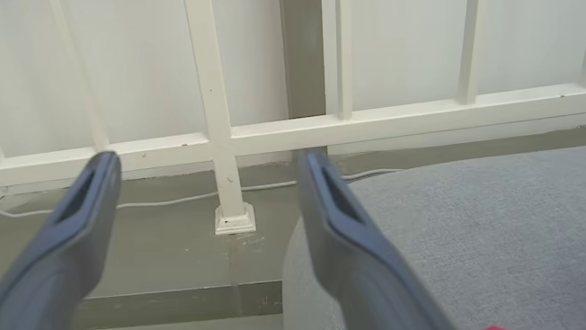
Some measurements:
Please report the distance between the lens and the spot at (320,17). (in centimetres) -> The spot at (320,17) sits about 82.9 cm away.
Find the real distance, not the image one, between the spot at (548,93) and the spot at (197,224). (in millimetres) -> Straight line: 609 mm.
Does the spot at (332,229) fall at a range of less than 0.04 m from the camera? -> No.
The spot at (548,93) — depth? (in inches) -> It's roughly 29.8 in from the lens.
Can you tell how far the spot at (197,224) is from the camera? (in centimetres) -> It's about 82.2 cm away.
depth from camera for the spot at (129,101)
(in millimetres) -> Depth: 917 mm.
